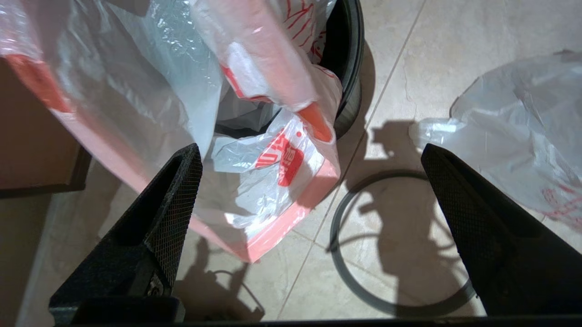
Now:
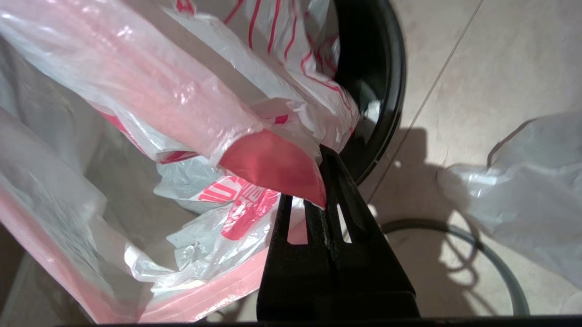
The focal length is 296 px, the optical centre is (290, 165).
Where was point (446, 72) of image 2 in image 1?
[410, 40]
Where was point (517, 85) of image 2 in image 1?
[470, 46]
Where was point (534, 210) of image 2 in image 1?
[482, 144]
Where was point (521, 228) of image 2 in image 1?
[473, 161]
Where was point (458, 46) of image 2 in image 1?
[419, 16]
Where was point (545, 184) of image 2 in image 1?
[489, 122]
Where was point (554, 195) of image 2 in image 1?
[495, 130]
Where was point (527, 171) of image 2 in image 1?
[477, 115]
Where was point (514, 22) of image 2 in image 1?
out of view
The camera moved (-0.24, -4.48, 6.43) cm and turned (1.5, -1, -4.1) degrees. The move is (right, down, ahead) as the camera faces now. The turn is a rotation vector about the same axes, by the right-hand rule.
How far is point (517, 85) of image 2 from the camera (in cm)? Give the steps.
Match in image 1: (470, 46)
Lens distortion: small
With the camera's turn undone = (470, 46) rotated by (-1.5, 1, 4.1) degrees = (483, 67)
Parallax in x = 483 − 517 = -34 px
Pixels from centre = 483 − 290 = 193 px
Depth = (focal length × move right − pixels from centre × move ahead) / parallax = (296 × (-0.24) − 193 × 6.43) / (-34) = (-71.04 − 1240.99) / (-34) = -1312.03 / (-34) = 38.6 cm
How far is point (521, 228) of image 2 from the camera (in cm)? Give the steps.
Match in image 1: (473, 161)
Lens distortion: small
With the camera's turn undone = (473, 161) rotated by (-1.5, 1, 4.1) degrees = (480, 182)
Parallax in y = 182 − 228 = -46 px
Pixels from centre = 182 − 165 = 17 px
Depth = (focal length × move down − pixels from centre × move ahead) / parallax = (296 × (-4.48) − 17 × 6.43) / (-46) = (-1326.08 − 109.31) / (-46) = -1435.39 / (-46) = 31.2 cm
